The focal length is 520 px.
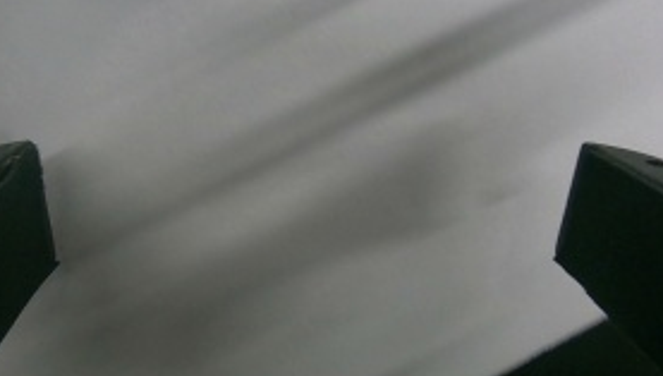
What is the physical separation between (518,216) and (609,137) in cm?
2.6

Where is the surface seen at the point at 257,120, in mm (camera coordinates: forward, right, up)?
(98, -14, 13)

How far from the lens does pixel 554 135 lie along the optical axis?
0.382ft

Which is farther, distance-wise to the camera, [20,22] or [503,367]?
[503,367]

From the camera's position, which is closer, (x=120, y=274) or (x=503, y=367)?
(x=120, y=274)

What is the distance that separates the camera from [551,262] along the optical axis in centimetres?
12.6

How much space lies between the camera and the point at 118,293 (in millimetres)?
100

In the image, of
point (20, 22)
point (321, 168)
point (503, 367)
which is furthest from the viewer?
point (503, 367)

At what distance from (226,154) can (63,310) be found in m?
0.04

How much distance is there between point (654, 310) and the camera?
0.08 m

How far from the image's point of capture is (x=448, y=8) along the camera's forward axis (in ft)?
0.34

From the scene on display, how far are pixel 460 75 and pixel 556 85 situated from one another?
0.02m

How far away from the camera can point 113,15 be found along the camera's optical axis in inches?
3.42

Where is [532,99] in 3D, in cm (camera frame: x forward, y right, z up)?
(11.3, 4.2, 1.8)

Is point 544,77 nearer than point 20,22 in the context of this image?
No

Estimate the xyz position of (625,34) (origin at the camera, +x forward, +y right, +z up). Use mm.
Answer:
(114, 61, 32)

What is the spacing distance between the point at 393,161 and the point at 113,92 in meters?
0.06

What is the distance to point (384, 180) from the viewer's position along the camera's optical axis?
10.9 cm

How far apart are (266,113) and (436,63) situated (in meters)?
0.04

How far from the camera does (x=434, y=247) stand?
0.382 feet

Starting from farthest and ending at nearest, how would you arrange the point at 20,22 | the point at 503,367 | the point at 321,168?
1. the point at 503,367
2. the point at 321,168
3. the point at 20,22

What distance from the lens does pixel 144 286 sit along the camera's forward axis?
101 mm

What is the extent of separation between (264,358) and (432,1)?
8.1cm
